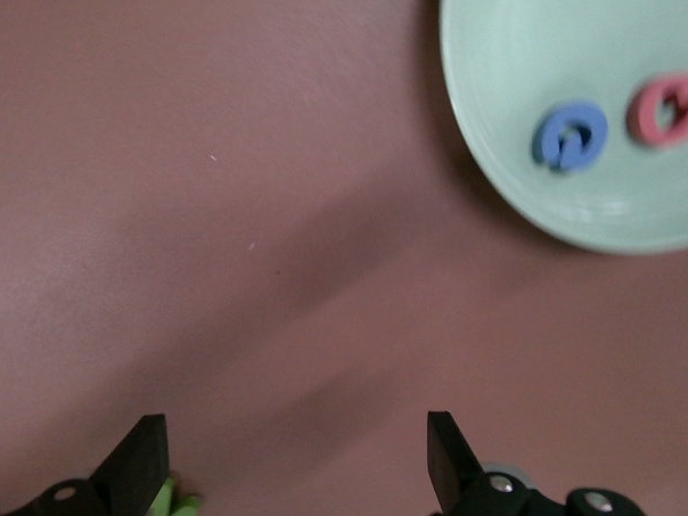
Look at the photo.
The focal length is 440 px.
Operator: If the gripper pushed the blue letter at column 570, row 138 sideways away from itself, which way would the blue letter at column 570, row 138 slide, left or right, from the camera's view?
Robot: Right
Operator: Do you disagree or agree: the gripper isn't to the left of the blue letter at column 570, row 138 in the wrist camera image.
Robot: Disagree
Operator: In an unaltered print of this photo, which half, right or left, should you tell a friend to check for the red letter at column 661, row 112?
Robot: Right
